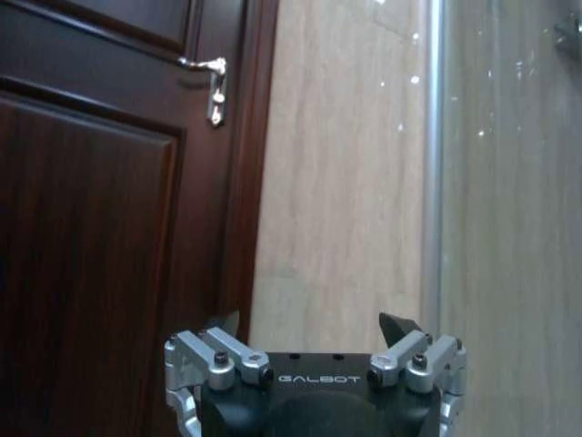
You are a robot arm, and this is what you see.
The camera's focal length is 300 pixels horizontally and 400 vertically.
Range to point 486,127?
About 101.5 cm from the camera.

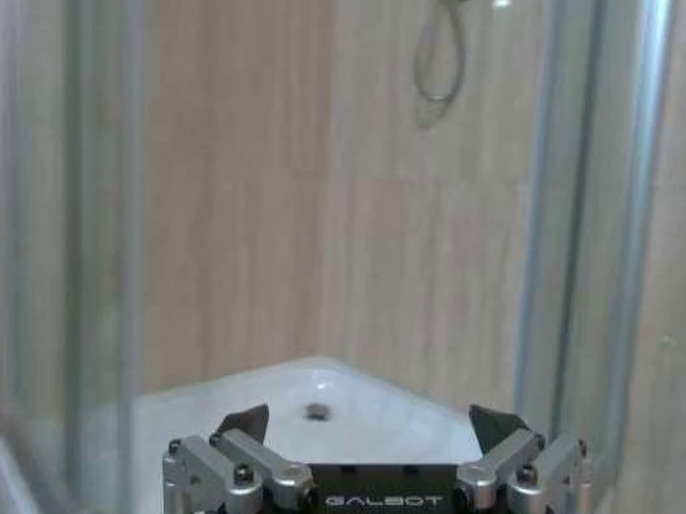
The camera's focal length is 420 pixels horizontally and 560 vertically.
Range to point 92,151?
About 54.4 cm from the camera.

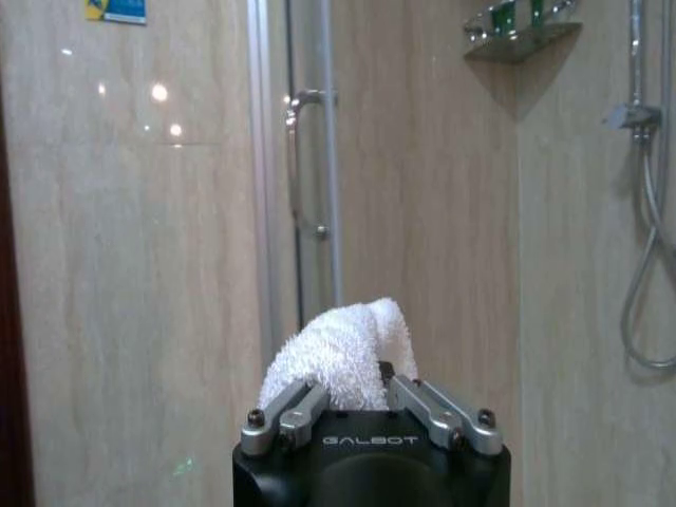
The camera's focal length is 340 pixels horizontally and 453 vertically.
Range to point 30,109?
About 73.1 cm from the camera.

